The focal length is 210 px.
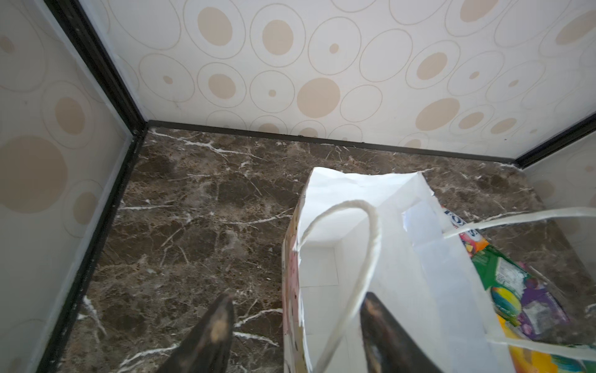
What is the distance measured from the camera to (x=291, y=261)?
7.06 inches

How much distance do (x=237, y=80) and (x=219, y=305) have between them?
0.465m

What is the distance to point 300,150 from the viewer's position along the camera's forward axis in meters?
0.547

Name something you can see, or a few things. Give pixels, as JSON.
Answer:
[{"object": "white cord handle", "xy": [375, 232]}]

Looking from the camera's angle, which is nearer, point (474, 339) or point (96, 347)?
point (474, 339)

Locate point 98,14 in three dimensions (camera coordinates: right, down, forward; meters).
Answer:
(-0.328, -0.266, 0.347)

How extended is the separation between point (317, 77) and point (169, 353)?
54.0 centimetres

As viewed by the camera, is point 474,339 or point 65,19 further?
point 65,19

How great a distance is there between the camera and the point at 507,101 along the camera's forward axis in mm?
536

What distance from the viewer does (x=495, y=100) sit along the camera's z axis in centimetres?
53.3

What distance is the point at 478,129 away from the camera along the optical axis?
2.016 feet

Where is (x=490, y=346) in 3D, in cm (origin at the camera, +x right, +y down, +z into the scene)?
(14.0, 10.7, 14.9)

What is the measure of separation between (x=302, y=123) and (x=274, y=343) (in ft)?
1.516

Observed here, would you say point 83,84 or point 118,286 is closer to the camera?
point 118,286

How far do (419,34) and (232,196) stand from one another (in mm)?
477

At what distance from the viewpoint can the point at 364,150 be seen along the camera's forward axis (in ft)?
1.939

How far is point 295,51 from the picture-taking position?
1.359 feet

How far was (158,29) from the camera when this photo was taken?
0.371 m
